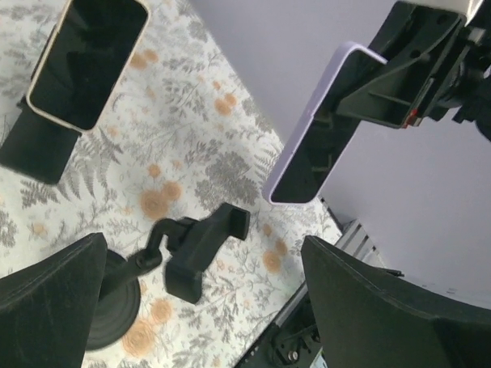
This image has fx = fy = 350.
Is it a move to the right to line the TCP up with the phone at (319, 139)? Yes
How far does the hand have to reach forward to get level with the phone at (319, 139)? A rough figure will do. Tell me briefly. Roughly 157 millimetres ahead of the tips.
